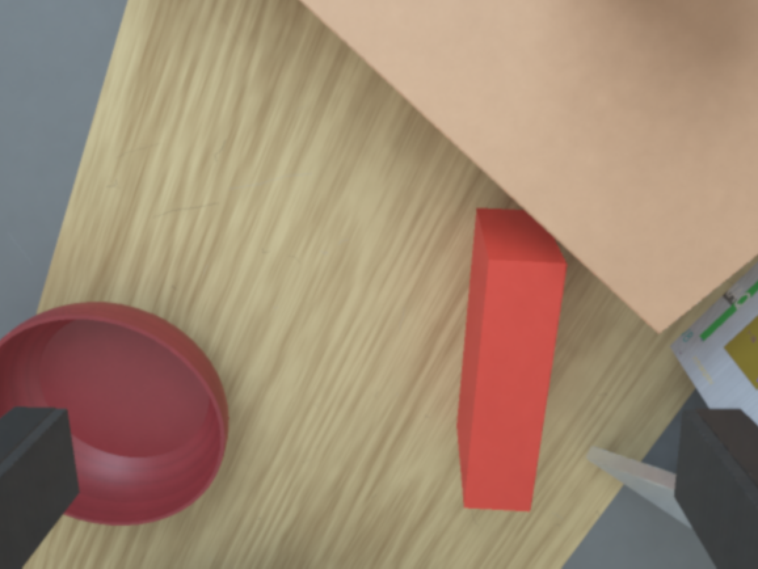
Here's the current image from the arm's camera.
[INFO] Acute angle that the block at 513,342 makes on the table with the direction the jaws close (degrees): 87
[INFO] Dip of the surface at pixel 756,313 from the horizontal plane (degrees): 90
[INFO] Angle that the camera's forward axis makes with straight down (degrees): 25
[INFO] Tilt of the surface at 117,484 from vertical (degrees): 30
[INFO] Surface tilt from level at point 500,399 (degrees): 0
